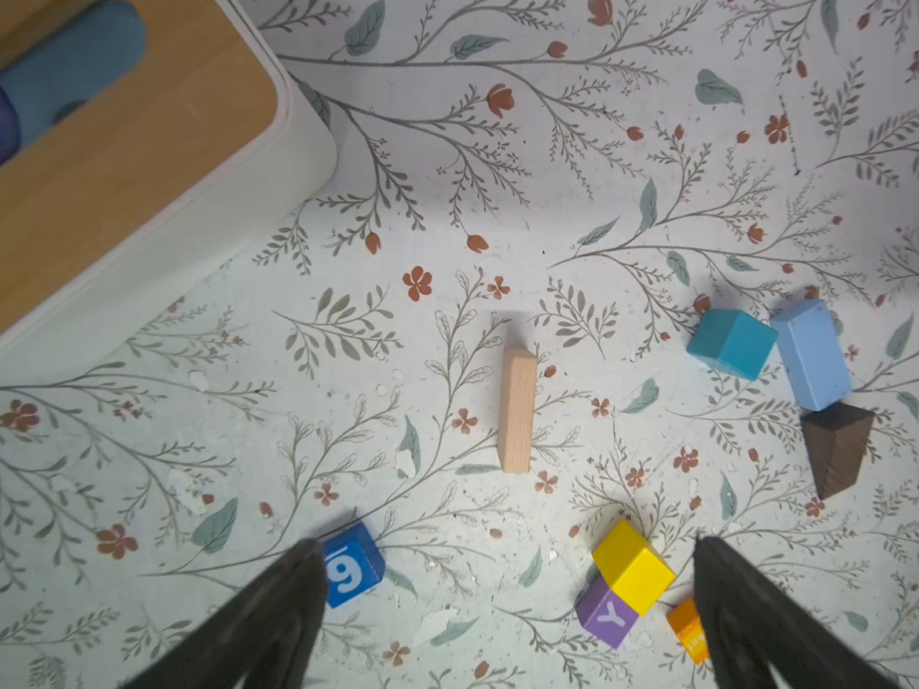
With 0.03 m more along my pointing direction, would I still be short of the small yellow block seen at (637, 574)? Return a boolean. True
To center the gripper on the teal cube seen at (733, 340), go left or right? Right.
State whether the orange block seen at (683, 620) appears left or right of the gripper. Right.
Tell me the horizontal and vertical moves to align the end effector with the small yellow block seen at (637, 574). 0.072 m right, then 0.125 m down.
